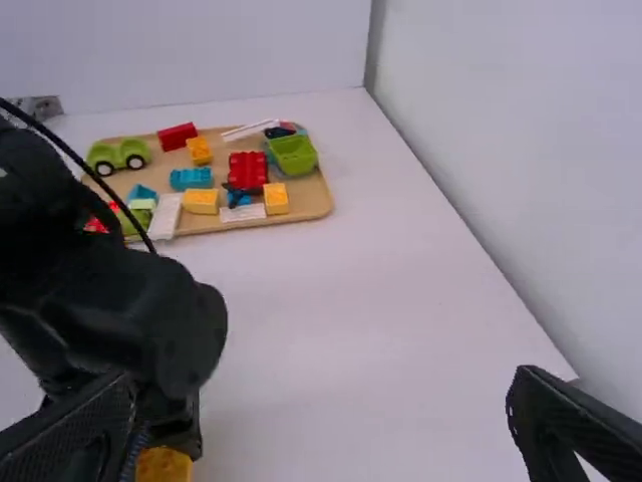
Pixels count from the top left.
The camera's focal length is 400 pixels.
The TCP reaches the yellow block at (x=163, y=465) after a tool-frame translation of 126 millimeters left, 216 millimeters down and 129 millimeters forward.
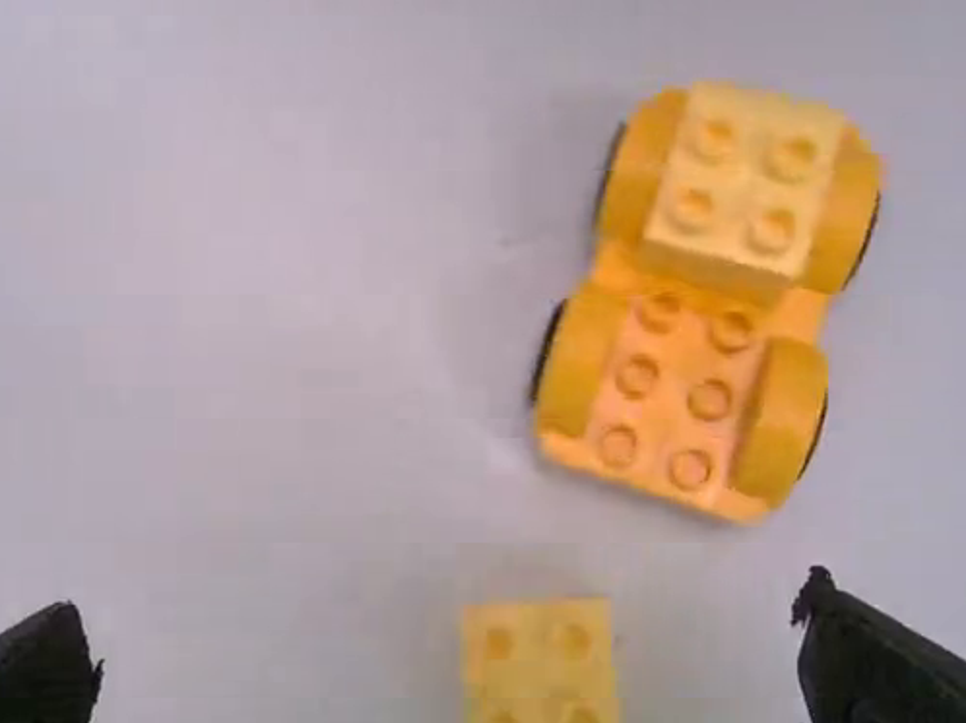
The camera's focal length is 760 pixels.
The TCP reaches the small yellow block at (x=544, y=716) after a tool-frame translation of 20 millimeters right, 58 millimeters down and 35 millimeters forward.
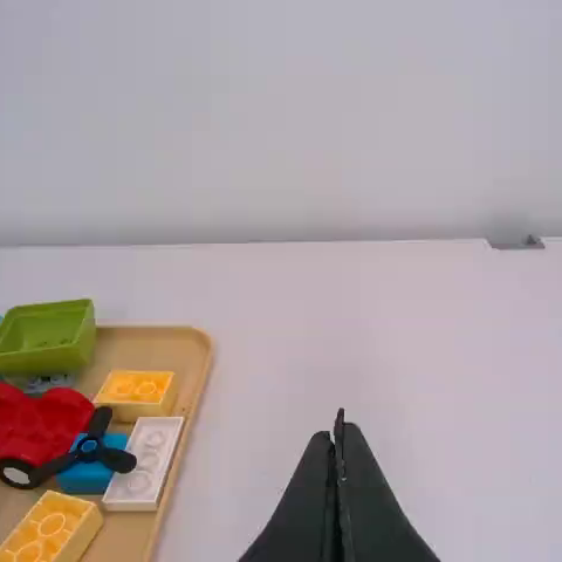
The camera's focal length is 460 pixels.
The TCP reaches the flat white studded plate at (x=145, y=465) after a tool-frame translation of 119 millimeters left, 155 millimeters down and 137 millimeters forward.
